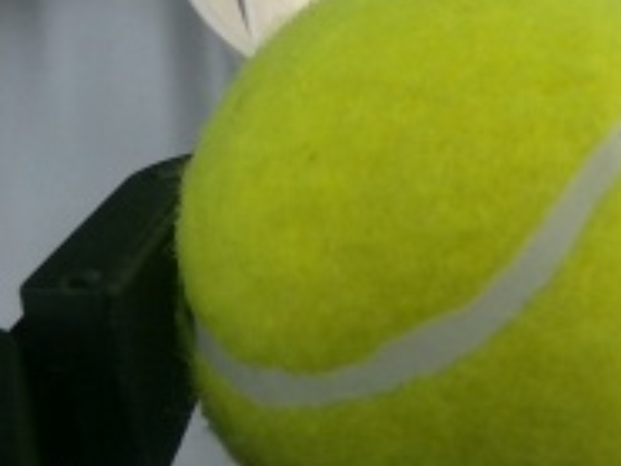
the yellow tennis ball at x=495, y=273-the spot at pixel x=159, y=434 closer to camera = The yellow tennis ball at x=495, y=273
